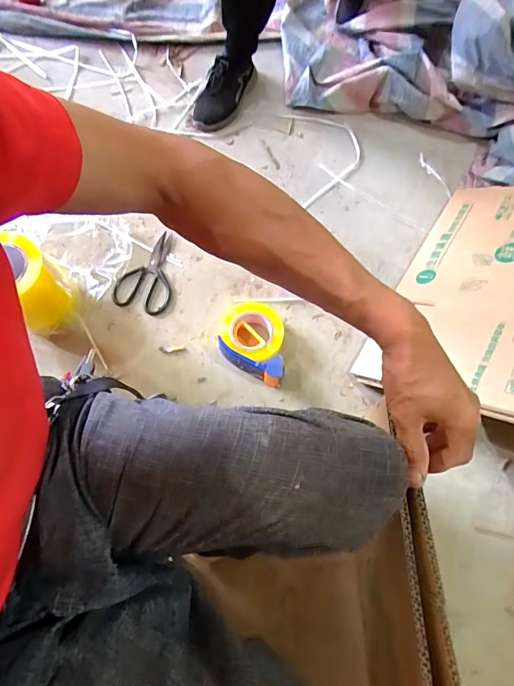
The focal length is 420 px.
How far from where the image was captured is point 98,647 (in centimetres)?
37.1

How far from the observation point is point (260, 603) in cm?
75.3

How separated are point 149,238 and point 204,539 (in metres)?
0.767

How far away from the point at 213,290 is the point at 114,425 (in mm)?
592

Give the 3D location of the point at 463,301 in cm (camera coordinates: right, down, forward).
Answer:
(41.5, -8.4, 85.1)

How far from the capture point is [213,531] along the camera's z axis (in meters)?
0.366

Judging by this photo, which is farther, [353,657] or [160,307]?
[160,307]

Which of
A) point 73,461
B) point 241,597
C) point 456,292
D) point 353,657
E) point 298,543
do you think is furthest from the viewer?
point 456,292

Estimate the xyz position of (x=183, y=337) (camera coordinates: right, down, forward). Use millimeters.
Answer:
(-157, -12, 900)

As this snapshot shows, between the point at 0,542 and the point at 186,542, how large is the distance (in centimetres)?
14.8

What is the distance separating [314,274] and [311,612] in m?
0.643

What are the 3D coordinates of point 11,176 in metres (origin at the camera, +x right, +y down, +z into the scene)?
(-0.150, -0.102, 0.258)

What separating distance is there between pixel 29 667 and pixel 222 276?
748 mm

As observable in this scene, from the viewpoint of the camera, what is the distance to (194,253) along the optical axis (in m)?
0.972

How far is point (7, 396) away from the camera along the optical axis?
0.295 metres

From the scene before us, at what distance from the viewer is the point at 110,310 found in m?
0.932

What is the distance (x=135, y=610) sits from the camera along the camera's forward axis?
15.84 inches

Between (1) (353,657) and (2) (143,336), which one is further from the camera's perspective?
(2) (143,336)

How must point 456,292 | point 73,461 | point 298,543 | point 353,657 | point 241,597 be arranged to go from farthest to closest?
1. point 456,292
2. point 241,597
3. point 353,657
4. point 73,461
5. point 298,543

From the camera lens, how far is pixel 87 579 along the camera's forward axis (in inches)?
14.51

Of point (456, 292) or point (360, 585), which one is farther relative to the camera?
point (456, 292)

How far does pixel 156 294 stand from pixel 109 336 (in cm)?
13.8

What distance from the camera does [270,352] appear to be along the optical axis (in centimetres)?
82.3
